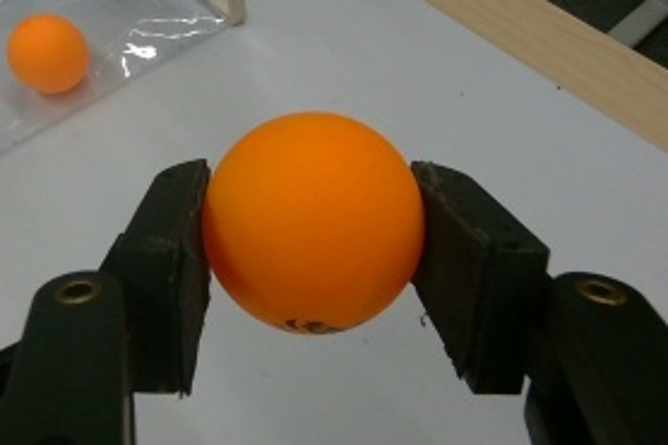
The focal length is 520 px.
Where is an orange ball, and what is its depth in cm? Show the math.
Pixel: (49, 51)
Endpoints: (8, 54), (87, 54)
Apparent span = 87 - 8 = 79 px
Physical span ≈ 3.8 cm
Distance = focal length × physical span / apparent span = 520 × 3.8 / 79 = 25.0 cm
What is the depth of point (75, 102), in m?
0.281
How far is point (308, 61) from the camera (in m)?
0.306
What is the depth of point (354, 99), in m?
0.291
